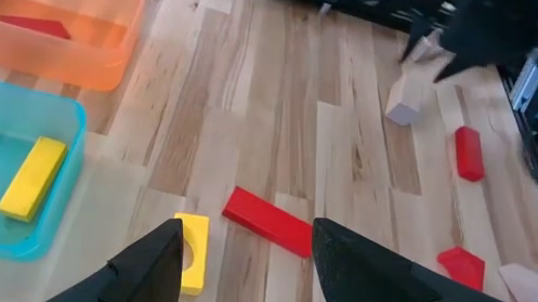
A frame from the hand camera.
(1) Tapping the yellow bar near <20, 202> on its left side as the camera sees it: will that move the yellow bar near <20, 202> away from the red bar near <248, 210>?
Solution: no
(2) To put a marker next to the red bar near <248, 210> on the side nearest the yellow bar near <20, 202>, should it go on the left or right of the red bar near <248, 210> in the photo?
Solution: left
(3) Which vertical rule-of-thirds line is the orange bin near <94, 4> farther from: right or left?
Solution: right
(4) The orange bin near <94, 4> would fall on which page of a book spread, left or right, if the image is printed as-is?
Solution: left
